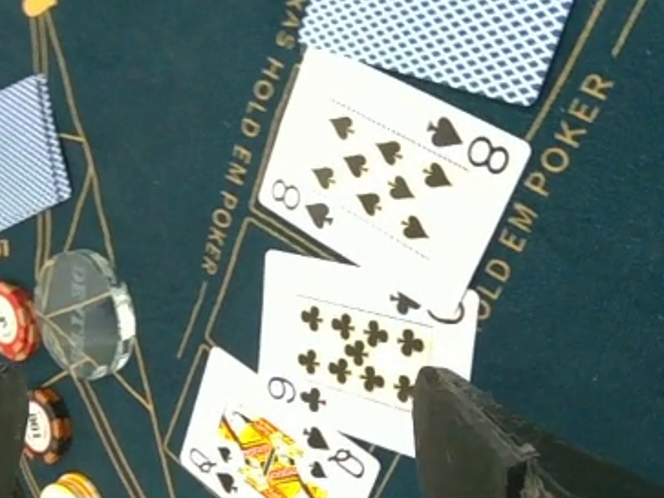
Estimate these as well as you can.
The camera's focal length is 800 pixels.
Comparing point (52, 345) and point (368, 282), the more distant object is point (52, 345).
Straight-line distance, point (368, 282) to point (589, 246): 0.078 m.
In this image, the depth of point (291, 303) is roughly 0.305 m.
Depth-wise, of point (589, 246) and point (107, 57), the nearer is point (589, 246).
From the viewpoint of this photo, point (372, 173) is 0.275 m away.
